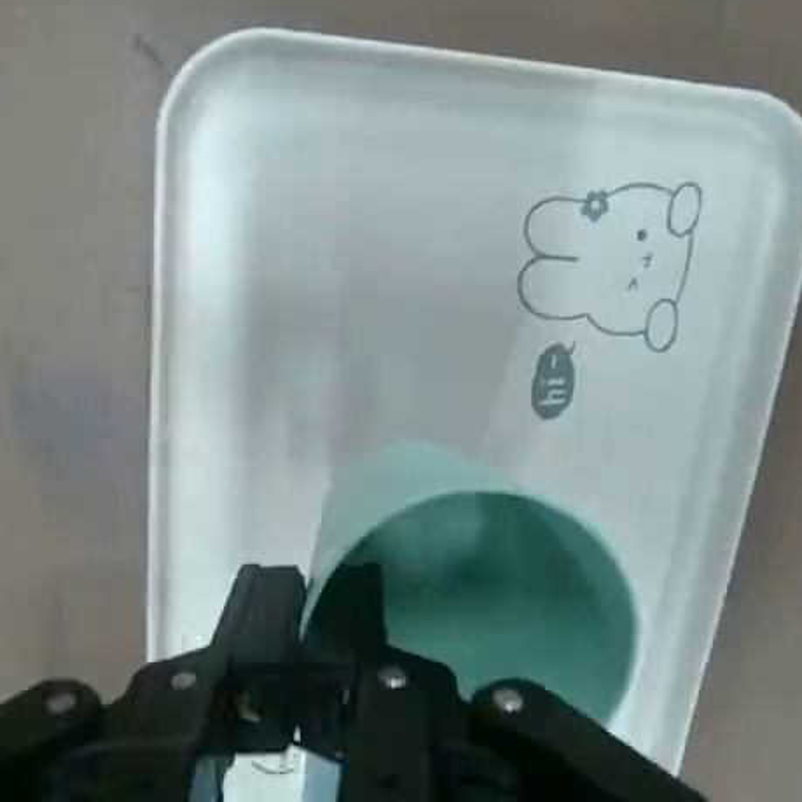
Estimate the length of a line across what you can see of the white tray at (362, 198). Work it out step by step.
Actual span ≈ 22.8 cm
Edge pixels: (154, 309), (761, 440)
Apparent span = √((761 - 154)² + (440 - 309)²) = 621 px
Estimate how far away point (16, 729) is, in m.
0.090
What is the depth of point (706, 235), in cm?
23.8
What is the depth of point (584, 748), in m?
0.088
